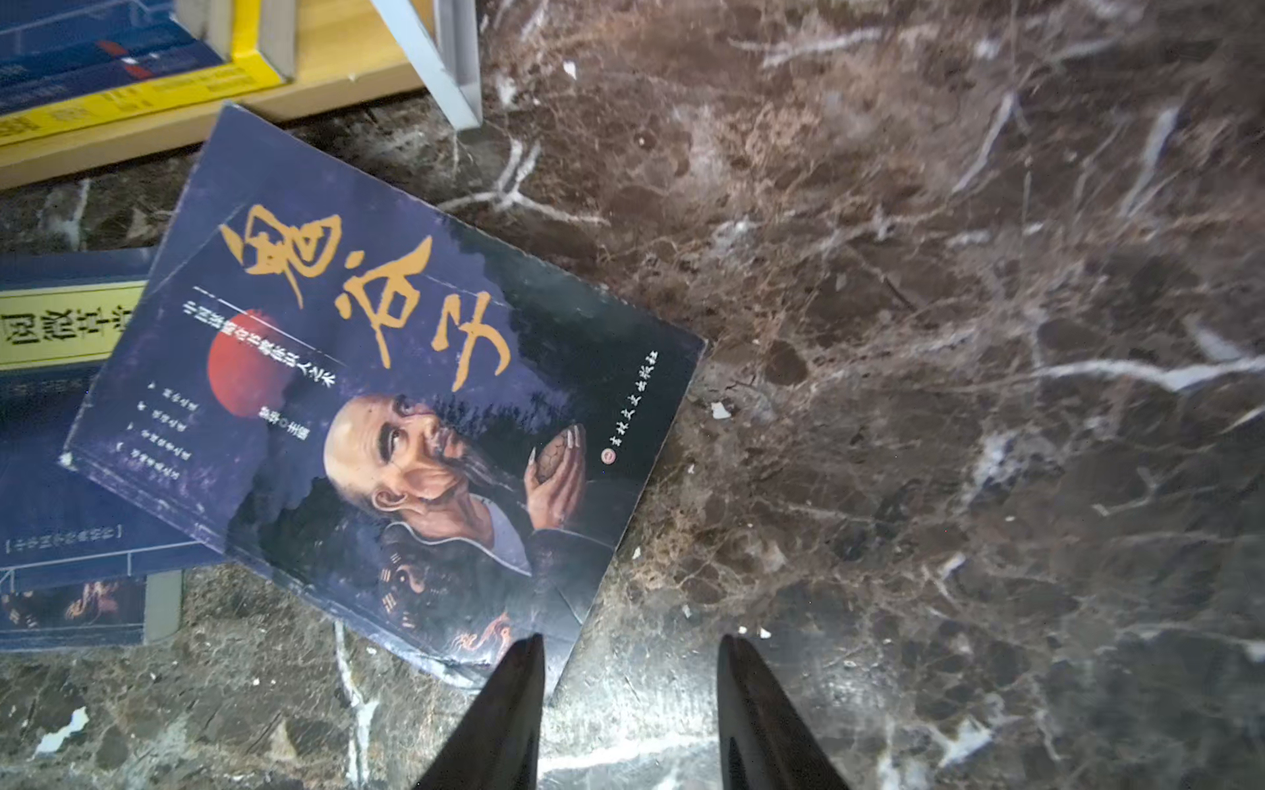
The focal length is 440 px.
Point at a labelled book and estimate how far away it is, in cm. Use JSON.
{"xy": [419, 440], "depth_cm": 17.1}
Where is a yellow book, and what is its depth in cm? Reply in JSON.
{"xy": [261, 67], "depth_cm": 16.5}
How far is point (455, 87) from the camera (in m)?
0.18
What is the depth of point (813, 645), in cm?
16.3
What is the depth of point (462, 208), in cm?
20.1
